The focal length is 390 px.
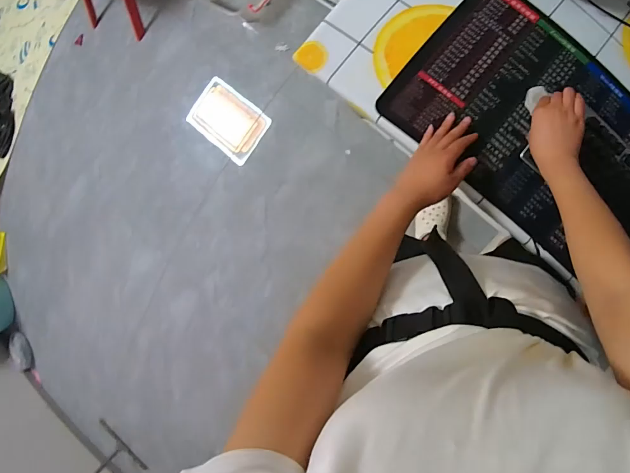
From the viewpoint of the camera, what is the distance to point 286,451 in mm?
252

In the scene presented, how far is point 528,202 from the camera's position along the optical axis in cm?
49.8

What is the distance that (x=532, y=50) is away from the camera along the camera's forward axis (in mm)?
465

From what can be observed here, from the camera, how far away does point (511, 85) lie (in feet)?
1.579

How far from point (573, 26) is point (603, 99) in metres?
0.130

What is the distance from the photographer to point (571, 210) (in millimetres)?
338

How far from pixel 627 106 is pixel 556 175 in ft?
0.776

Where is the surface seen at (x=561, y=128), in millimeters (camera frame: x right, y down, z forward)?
(287, -135, 390)

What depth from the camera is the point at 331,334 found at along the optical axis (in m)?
0.329

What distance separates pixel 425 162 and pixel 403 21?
237 mm

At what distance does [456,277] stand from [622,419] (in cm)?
22.2

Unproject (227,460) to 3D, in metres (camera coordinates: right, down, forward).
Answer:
(-0.067, 0.147, 0.231)

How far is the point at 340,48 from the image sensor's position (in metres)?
0.547

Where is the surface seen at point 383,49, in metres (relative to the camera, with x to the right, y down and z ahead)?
(0.088, -0.275, 0.526)

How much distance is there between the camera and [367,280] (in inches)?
14.51

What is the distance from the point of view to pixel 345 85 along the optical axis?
21.64 inches
